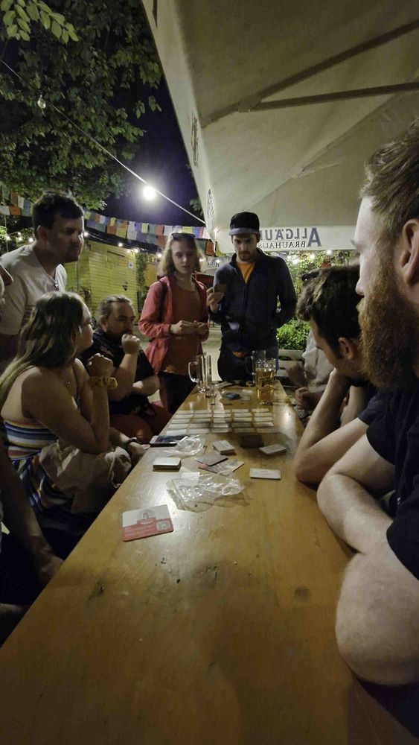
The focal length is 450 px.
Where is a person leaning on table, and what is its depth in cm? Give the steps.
Location: (343, 378)
Opposite edges: (318, 483), (338, 267)
Apparent size = √((338 − 318)² + (483 − 267)²) = 217 px
Real size ≈ 63.1 cm
Distance from the camera = focal length × real size / apparent size = 450 × 63.1 / 217 = 130.9 cm
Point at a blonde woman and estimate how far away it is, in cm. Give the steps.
Location: (176, 319)
Opposite edges: (170, 411), (181, 232)
Apparent size = √((181 − 170)² + (411 − 232)²) = 179 px
Real size ≈ 101.3 cm
Distance from the camera = focal length × real size / apparent size = 450 × 101.3 / 179 = 254.7 cm
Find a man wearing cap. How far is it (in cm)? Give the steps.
Location: (249, 300)
Opposite edges: (243, 379), (254, 212)
Apparent size = √((254 − 243)² + (379 − 212)²) = 167 px
Real size ≈ 95.4 cm
Distance from the camera = focal length × real size / apparent size = 450 × 95.4 / 167 = 257.1 cm
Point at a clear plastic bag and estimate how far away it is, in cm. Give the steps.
Location: (202, 489)
Opposite edges: (169, 492), (242, 485)
Apparent size = √((242 − 169)² + (492 − 485)²) = 73 px
Real size ≈ 18.4 cm
Distance from the camera = focal length × real size / apparent size = 450 × 18.4 / 73 = 113.4 cm
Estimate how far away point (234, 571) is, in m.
0.856
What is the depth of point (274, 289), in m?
2.574
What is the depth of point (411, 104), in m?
2.273
